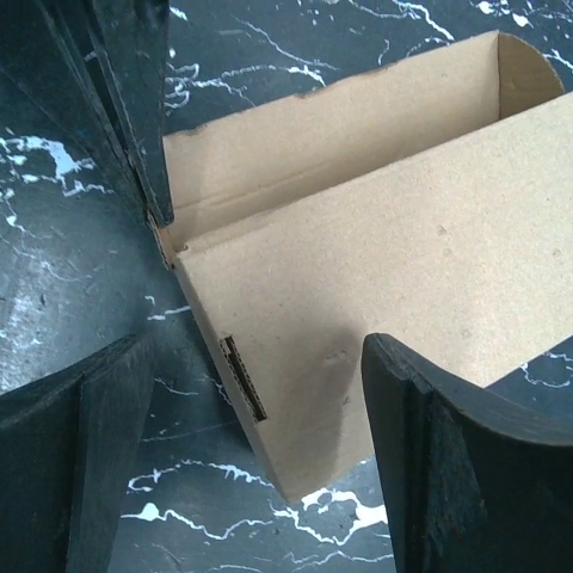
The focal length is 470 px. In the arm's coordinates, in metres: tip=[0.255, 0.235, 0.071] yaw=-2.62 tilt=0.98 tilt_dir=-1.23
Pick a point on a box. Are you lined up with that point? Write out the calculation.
Box: pixel (246, 380)
Where the gripper would land, going straight down: (253, 343)
Error right in the image ≈ -0.002 m
Error up in the image ≈ -0.012 m
Image right, in the arm's axes = (cos(yaw), sin(yaw)) = (cos(-2.62), sin(-2.62)) = (-0.867, -0.498)
Image up, in the arm's axes = (-sin(yaw), cos(yaw)) = (0.498, -0.867)
Move = error right * image right + error up * image up = -0.002 * (-0.867, -0.498) + (-0.012) * (0.498, -0.867) = (-0.004, 0.011) m
Target = tip + move = (0.255, 0.235) + (-0.004, 0.011) = (0.251, 0.246) m
Length of the move = sqrt((-0.004)^2 + 0.011^2) = 0.012 m
Lined up (within 0.02 m)? 0.012 < 0.02, so yes
